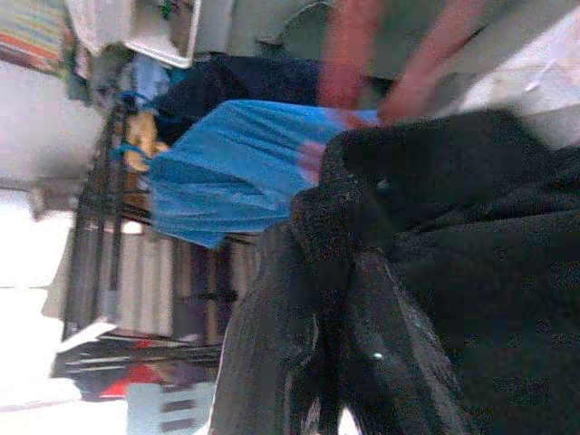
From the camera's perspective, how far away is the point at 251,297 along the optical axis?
69mm

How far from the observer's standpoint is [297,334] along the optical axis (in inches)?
2.37

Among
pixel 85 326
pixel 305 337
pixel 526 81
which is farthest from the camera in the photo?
pixel 526 81

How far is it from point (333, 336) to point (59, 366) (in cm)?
129.2

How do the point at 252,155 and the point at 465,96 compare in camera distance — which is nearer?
the point at 252,155

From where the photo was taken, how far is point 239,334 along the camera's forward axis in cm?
6.4

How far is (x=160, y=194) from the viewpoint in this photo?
0.772 metres

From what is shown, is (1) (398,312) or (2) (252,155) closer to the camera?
(1) (398,312)

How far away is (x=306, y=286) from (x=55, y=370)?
1300 mm

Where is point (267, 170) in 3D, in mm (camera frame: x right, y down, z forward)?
(-53, -103, 812)

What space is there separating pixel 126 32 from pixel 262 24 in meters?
0.440

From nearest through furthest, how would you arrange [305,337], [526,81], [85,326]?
[305,337]
[85,326]
[526,81]

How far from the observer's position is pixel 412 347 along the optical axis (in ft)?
0.197

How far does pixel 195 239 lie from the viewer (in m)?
0.841

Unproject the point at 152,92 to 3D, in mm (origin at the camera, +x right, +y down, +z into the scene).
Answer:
(-428, -383, 1119)

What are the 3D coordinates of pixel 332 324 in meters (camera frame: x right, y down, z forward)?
(0.008, 0.021, 0.069)

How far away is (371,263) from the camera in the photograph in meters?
0.074

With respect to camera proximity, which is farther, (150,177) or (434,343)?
(150,177)

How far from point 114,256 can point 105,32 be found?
0.702 metres

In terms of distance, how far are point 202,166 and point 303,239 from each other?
0.727 m

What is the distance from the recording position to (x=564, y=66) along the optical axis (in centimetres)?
79.1

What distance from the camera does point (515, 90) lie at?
87.2cm
